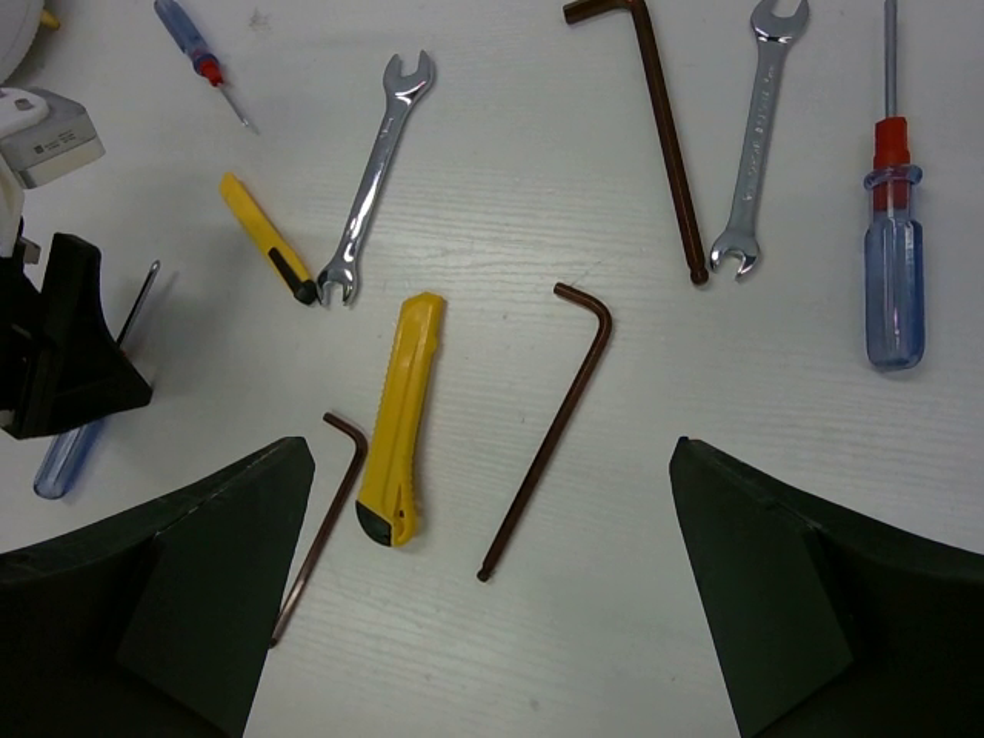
gripper tip distance to the long hex key at pixel (561, 291) (cm)	15.5
the small hex key at pixel (332, 422) left-right offset (cm; positive means right)	-8.2
gripper advance to level with the small hex key at pixel (332, 422) (cm)	10.6
